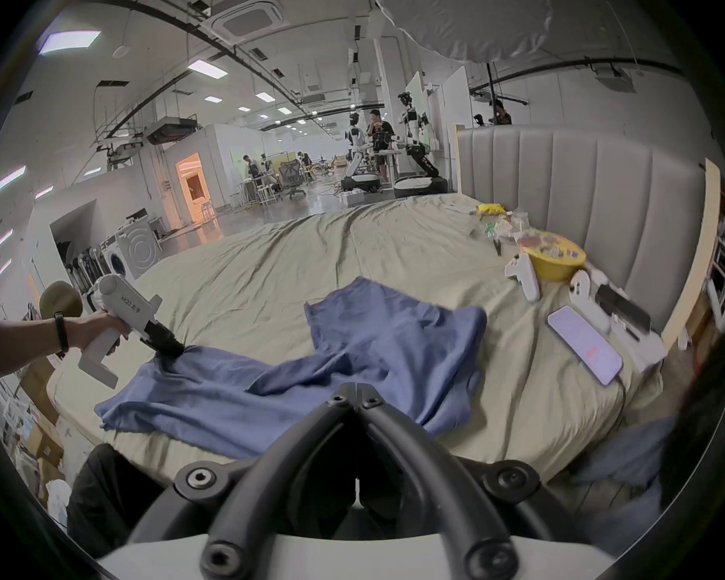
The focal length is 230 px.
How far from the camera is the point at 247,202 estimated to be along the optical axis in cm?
591.5

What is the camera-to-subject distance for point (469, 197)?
983 millimetres

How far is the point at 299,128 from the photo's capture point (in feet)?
19.068

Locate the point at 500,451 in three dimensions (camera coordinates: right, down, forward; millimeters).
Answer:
(153, 178, 175)

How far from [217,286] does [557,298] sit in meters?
0.852

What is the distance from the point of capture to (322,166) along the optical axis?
5.972 m

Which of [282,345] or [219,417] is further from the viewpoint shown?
[282,345]

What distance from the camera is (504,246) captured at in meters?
0.538

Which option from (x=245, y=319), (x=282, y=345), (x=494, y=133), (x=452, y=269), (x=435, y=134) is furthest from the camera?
(x=435, y=134)

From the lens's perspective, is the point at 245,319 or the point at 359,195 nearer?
the point at 245,319

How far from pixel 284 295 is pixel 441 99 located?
384.9 cm

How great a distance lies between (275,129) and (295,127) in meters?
0.691

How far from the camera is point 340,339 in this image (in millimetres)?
351

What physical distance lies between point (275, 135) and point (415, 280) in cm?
785.5

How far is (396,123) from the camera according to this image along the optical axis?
4.488 meters

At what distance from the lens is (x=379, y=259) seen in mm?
566

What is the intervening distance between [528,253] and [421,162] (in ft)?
8.958

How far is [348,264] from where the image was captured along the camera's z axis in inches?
22.22

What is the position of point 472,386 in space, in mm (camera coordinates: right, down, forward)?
(134, 116, 237)

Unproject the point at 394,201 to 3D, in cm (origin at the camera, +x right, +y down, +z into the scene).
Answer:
(16.2, -44.3, 107.1)

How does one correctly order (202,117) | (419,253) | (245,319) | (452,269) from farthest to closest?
(202,117) → (419,253) → (452,269) → (245,319)

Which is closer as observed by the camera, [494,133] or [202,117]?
[494,133]

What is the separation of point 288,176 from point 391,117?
2.953 metres
